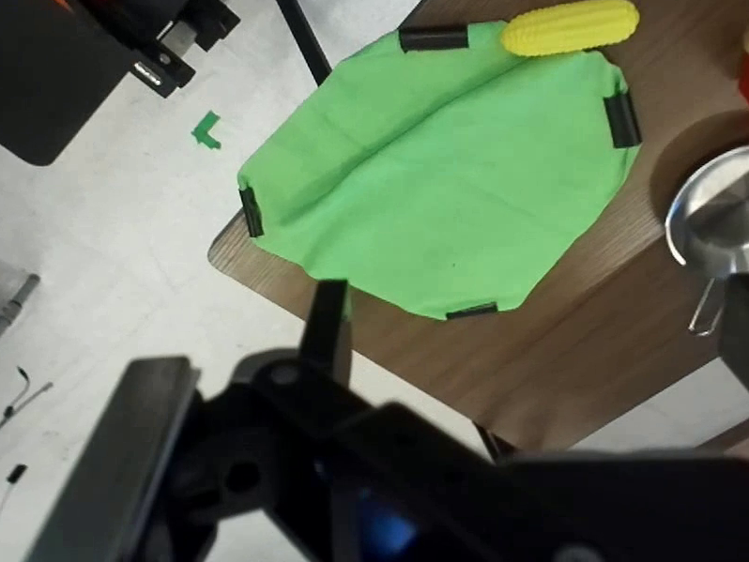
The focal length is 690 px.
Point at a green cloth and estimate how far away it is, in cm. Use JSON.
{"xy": [434, 178], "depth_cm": 57.3}
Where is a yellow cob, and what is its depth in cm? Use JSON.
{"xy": [579, 25], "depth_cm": 47.2}
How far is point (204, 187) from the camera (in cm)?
143.7
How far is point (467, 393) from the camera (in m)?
0.732
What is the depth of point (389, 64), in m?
0.517
